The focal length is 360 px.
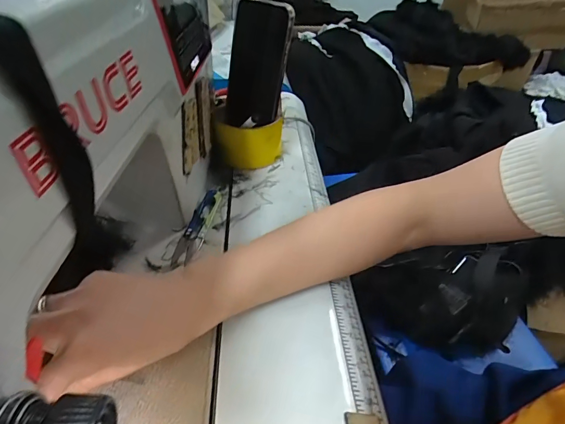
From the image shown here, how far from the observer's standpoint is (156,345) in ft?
0.796

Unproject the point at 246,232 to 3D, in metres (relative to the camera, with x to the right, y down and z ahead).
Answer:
(-0.037, 0.021, 0.368)

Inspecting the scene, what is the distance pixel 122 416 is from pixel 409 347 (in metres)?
0.484

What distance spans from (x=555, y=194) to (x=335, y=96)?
1.071 meters

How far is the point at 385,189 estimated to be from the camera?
1.107ft

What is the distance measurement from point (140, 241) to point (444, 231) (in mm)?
279

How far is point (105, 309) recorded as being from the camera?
22.7 cm

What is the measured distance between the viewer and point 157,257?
1.105ft

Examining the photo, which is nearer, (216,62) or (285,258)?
(285,258)

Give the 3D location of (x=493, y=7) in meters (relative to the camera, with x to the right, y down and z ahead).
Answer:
(1.063, -1.033, 1.803)

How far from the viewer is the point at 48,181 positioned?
135 millimetres

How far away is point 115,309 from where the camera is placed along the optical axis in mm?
231

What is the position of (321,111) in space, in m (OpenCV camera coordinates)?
(0.138, -0.360, 1.280)

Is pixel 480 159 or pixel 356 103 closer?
pixel 480 159

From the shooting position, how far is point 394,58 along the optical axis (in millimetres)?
1431

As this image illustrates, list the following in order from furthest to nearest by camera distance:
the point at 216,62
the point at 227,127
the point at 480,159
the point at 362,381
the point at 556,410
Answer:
the point at 216,62
the point at 227,127
the point at 556,410
the point at 480,159
the point at 362,381

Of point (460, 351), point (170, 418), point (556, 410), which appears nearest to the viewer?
point (170, 418)

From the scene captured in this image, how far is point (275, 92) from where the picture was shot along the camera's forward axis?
1.391 feet

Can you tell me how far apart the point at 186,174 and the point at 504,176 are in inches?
10.19

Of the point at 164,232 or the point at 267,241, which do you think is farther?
the point at 164,232

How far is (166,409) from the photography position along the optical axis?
0.233 metres

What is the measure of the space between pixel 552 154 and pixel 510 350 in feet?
1.598

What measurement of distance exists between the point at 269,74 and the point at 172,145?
16.5cm
